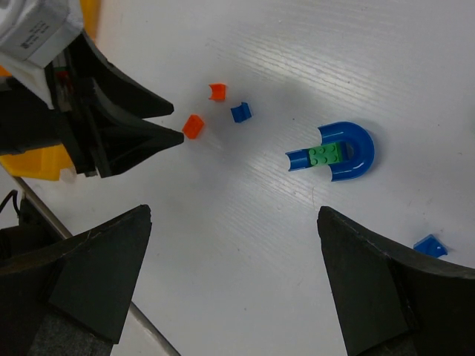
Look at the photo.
the green brick at (x=326, y=154) lateral position vs fingertips: 70mm to the right
jaw tip to the blue arch at (x=345, y=152) distance: 126mm
the green brick at (x=326, y=154) along-axis offset from the jaw tips: 79mm
